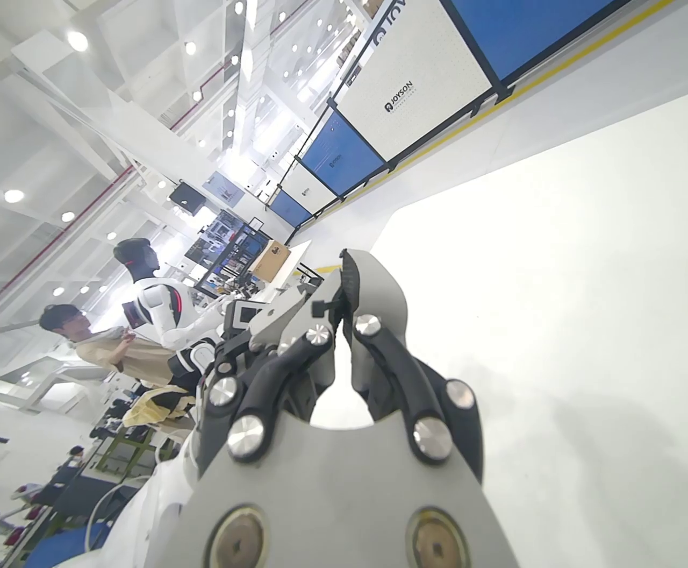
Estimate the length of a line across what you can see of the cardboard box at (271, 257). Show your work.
Real size ≈ 30.9 cm
Endpoints: (258, 277), (281, 244)
Apparent size = √((281 - 258)² + (277 - 244)²) = 40 px
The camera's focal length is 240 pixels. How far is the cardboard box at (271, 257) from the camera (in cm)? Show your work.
Depth = focal length · real size / apparent size = 240 · 30.9 / 40 = 185.4 cm
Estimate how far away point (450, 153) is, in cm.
219.0
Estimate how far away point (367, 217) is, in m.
2.888
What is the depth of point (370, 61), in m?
2.187
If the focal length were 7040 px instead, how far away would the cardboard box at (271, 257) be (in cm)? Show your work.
Depth = focal length · real size / apparent size = 7040 · 30.9 / 40 = 5438.4 cm
